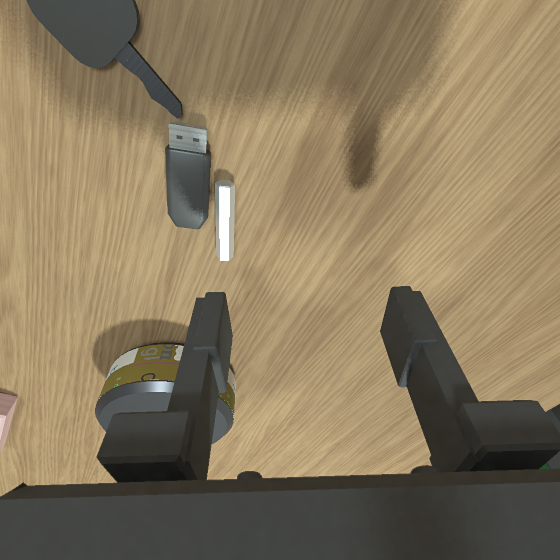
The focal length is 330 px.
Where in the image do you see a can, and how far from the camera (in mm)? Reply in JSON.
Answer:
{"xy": [153, 386], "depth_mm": 184}

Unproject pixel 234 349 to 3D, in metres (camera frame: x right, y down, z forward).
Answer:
(-0.030, 0.046, 0.219)

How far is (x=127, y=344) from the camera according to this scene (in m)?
0.210

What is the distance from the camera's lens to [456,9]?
111 millimetres

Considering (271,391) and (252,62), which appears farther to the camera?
(271,391)

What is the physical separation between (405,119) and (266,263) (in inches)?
3.55

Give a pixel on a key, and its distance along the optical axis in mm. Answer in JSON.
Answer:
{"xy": [103, 39], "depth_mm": 109}

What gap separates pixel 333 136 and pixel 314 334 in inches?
4.79

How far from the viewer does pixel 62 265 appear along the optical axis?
169 millimetres

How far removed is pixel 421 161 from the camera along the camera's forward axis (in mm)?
144

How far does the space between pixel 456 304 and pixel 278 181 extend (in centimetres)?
13.5

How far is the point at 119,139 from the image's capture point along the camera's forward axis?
0.132 metres

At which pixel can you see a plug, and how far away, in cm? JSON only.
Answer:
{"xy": [187, 175], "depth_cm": 13.5}

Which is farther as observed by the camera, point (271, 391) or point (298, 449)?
point (298, 449)

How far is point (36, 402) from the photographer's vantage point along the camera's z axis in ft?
0.809

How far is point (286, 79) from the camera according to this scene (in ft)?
0.399

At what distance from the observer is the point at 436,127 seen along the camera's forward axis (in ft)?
0.443

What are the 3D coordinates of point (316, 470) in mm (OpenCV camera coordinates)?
(39, 203, 353)

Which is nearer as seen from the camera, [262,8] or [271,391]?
[262,8]

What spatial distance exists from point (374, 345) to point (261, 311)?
8.3 cm
